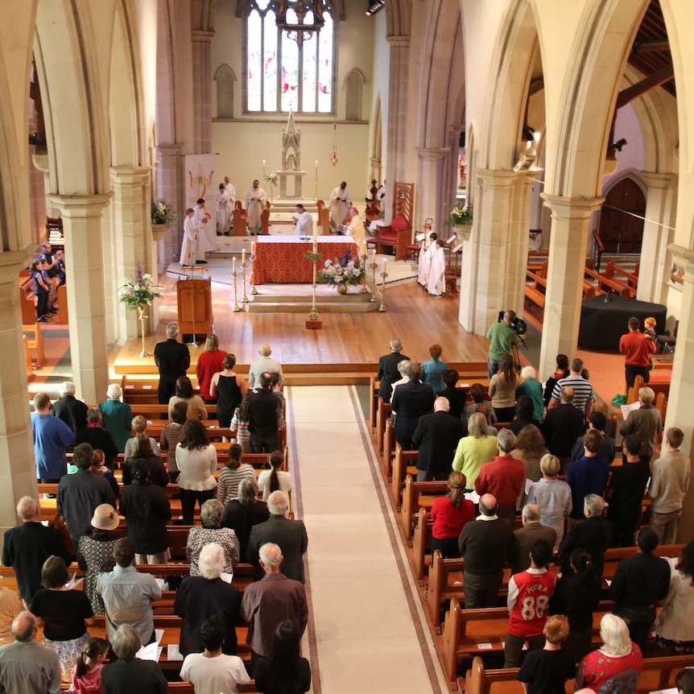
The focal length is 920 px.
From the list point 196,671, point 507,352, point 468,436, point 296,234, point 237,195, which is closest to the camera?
point 196,671

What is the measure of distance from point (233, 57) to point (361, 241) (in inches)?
571

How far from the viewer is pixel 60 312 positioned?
625 inches

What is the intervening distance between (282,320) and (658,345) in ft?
21.5

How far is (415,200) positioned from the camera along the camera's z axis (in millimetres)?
22484

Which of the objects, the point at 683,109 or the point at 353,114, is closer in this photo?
the point at 683,109

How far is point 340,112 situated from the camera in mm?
32562

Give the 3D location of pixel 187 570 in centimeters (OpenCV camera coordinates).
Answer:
(-116, 163, 669)

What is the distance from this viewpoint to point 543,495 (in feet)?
24.0

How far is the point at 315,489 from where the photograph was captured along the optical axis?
10312 mm

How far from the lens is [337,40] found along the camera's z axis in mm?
31750

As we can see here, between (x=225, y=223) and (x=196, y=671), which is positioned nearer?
(x=196, y=671)

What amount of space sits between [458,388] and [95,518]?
4669 mm

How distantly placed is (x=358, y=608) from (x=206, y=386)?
3679 millimetres

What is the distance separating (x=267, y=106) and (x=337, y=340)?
19100mm

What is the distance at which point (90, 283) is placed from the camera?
38.5 feet

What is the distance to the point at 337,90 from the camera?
32281 mm

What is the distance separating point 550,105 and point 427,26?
32.9 ft

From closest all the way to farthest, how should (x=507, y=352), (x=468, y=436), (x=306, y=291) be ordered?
(x=468, y=436), (x=507, y=352), (x=306, y=291)

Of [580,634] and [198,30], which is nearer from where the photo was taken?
[580,634]

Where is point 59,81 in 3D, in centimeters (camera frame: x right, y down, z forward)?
(-343, -317, 1099)

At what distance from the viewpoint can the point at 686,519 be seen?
852 centimetres

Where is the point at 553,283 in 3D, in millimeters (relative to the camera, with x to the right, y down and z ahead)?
(2789, -854, 12414)
